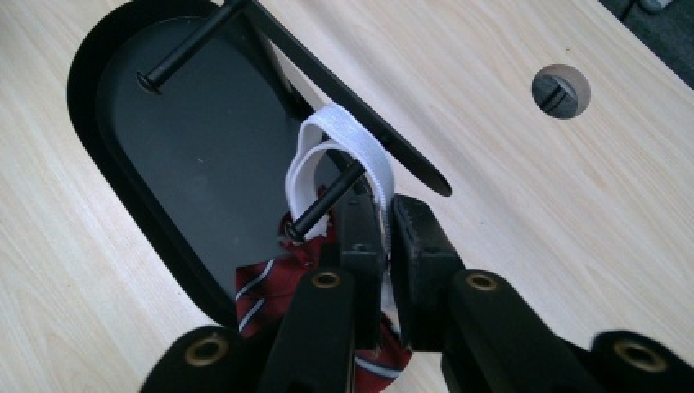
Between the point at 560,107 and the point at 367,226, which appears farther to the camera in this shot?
the point at 560,107

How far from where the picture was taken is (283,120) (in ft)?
0.979

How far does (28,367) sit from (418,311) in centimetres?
34.5

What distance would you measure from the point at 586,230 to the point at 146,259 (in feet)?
1.165

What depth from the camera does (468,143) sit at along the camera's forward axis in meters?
0.296

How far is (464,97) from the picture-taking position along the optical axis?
30.2 centimetres

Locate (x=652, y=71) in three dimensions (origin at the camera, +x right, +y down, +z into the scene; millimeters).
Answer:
(263, -108, 304)

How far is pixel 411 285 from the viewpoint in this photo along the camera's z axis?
0.075 m

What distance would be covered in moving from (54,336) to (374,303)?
0.320m

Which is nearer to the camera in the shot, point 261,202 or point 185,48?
point 185,48

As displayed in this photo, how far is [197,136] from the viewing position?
11.71 inches

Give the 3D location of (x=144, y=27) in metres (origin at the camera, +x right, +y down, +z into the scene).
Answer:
(-0.177, -0.148, 0.309)

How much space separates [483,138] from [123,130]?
0.304 metres

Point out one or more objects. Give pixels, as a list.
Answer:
- white strap [341,148]

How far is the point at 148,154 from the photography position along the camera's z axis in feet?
0.972

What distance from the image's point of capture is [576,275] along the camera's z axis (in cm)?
27.9

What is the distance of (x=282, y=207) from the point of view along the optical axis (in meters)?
0.289
